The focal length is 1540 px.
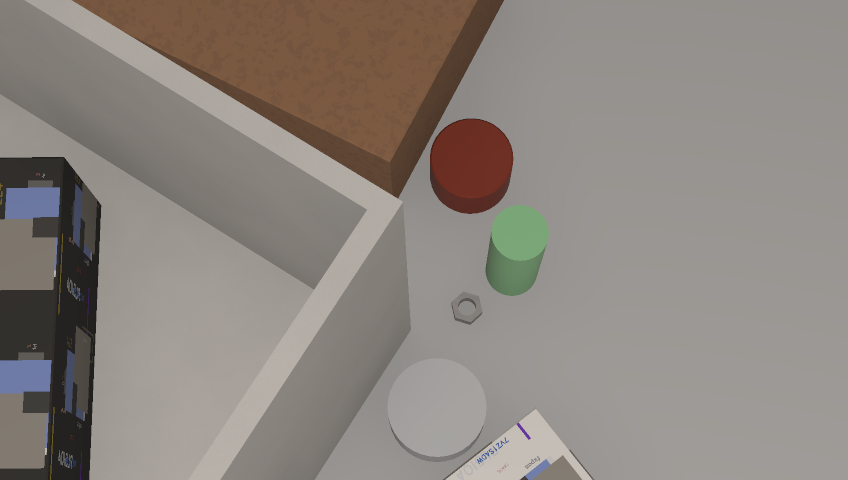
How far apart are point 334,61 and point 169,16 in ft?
0.246

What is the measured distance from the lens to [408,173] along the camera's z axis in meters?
0.719

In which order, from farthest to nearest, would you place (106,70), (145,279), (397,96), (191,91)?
(145,279) → (397,96) → (106,70) → (191,91)

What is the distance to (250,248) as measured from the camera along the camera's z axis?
0.713 m

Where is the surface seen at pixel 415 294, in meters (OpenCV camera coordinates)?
(-0.004, 0.025, 0.714)

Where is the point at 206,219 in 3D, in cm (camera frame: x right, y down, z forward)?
(-10.0, -0.9, 71.2)

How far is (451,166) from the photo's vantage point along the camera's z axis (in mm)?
699

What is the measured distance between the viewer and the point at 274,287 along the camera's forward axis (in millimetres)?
712

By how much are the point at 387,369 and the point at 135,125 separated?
17.5cm

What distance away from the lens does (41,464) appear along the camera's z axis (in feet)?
2.020

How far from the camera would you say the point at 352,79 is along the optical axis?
0.663m

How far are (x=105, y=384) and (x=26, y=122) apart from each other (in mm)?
133

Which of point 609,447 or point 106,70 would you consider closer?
point 106,70

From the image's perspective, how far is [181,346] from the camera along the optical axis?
70.6 cm

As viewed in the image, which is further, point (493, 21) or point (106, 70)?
point (493, 21)

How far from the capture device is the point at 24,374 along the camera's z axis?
2.049ft

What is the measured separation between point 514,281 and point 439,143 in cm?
7.3
